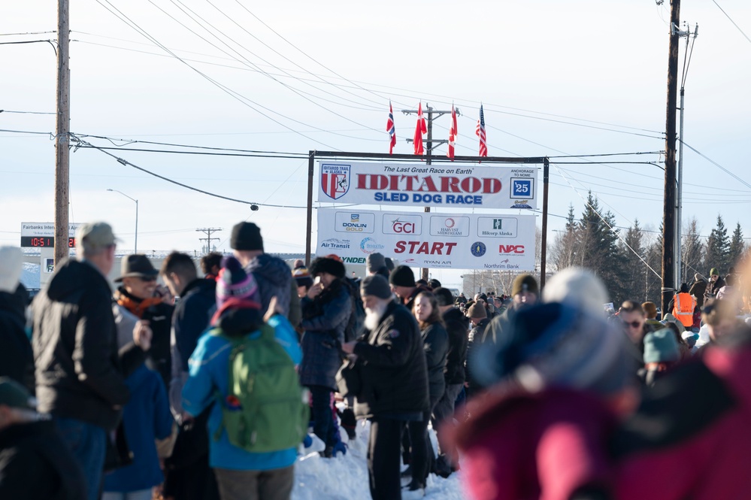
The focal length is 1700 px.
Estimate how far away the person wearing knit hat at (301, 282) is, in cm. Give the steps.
Endpoints: (296, 268), (303, 297)
True span ≈ 33.7 cm
Span in pixels = √((303 − 296)² + (297 − 268)²) = 30 px
Distance = focal length × true span / span in pixels = 1700 × 33.7 / 30 = 1909.7 cm
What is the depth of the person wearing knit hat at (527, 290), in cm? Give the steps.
Endpoints: (523, 273), (523, 305)
True span ≈ 33.2 cm
Span in pixels = 305 − 273 = 32 px
Distance = focal length × true span / span in pixels = 1700 × 33.2 / 32 = 1763.8 cm
